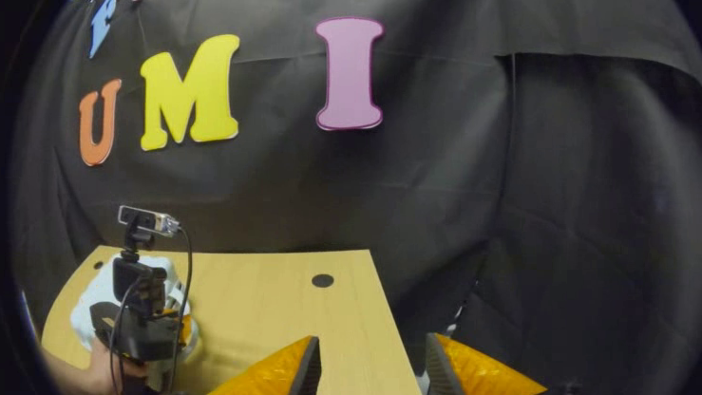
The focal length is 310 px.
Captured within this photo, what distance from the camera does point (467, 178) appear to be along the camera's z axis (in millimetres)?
856

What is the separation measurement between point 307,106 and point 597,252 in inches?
31.24

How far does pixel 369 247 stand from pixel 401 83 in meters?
0.53

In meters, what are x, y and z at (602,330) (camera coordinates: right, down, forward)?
(0.580, 0.329, 0.475)

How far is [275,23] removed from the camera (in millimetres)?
660

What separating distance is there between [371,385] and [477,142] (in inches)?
28.95

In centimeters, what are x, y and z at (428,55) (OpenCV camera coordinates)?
(19.5, -42.8, 72.3)

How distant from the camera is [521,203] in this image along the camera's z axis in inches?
30.83

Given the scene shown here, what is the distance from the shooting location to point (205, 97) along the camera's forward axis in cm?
71.5

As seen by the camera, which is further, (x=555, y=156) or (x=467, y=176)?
(x=467, y=176)

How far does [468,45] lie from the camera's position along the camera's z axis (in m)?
0.72

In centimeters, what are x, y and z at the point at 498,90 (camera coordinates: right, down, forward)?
(40.8, -35.7, 77.1)

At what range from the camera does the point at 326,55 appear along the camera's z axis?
2.307 ft

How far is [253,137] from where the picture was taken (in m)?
0.77

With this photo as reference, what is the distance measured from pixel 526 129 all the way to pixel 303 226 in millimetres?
693

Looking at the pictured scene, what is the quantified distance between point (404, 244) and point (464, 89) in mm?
536

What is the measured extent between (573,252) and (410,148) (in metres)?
0.52

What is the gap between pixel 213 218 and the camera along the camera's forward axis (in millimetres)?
833

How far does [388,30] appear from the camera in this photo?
2.251 feet
